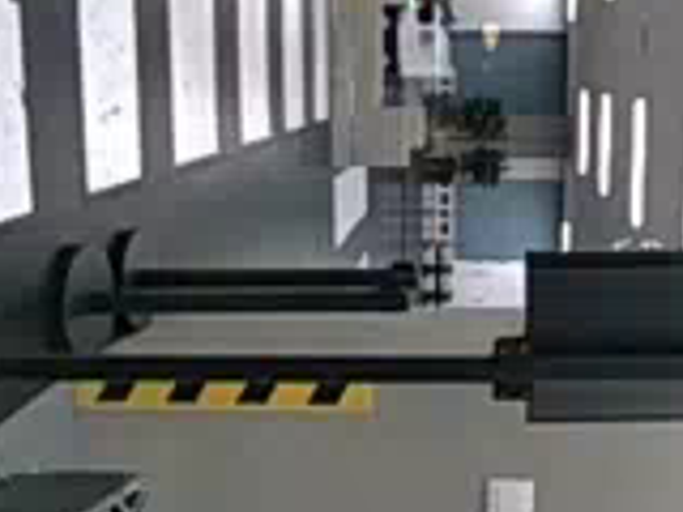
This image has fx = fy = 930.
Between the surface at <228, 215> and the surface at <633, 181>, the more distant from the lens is the surface at <633, 181>.
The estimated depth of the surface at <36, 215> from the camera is two hundred thirty-six centimetres.
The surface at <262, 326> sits two hundred eighty-eight centimetres from the camera.
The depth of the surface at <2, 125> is two hundred seventeen centimetres.
